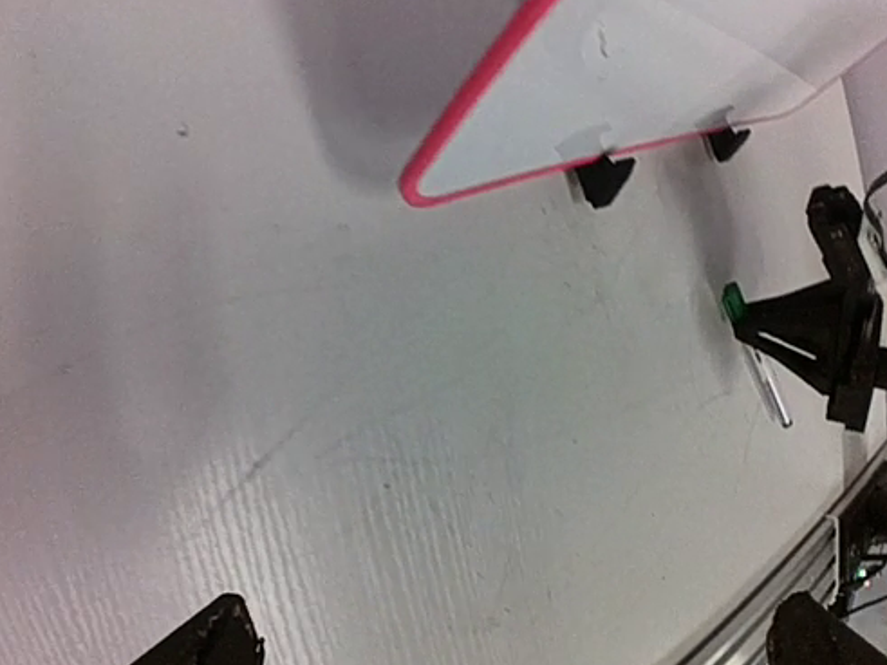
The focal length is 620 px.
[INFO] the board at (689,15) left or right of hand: right
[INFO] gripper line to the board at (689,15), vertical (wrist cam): up by 10cm
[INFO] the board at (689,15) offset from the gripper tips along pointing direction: 15cm
